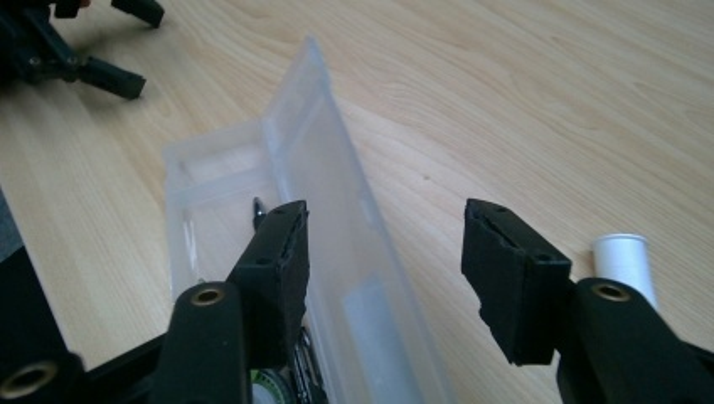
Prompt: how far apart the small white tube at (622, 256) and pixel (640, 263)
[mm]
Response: about 9 mm

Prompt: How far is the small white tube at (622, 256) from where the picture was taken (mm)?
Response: about 192 mm

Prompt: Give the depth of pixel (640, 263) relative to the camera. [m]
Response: about 0.190 m

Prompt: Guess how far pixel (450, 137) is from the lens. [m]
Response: about 0.267 m

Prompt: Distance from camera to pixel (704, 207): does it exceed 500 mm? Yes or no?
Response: no

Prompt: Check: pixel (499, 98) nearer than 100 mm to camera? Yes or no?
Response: no

